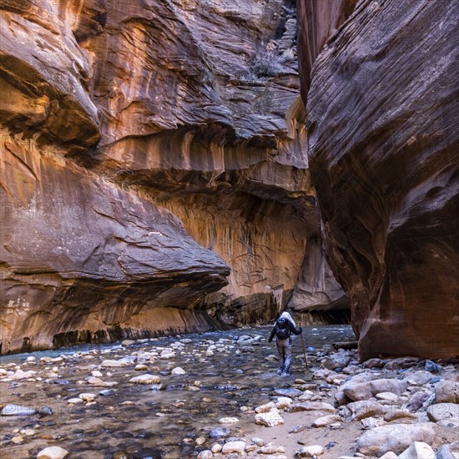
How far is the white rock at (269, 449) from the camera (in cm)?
343.9
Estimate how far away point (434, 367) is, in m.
5.898
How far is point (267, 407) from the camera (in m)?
4.828
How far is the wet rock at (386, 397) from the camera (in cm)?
450.2
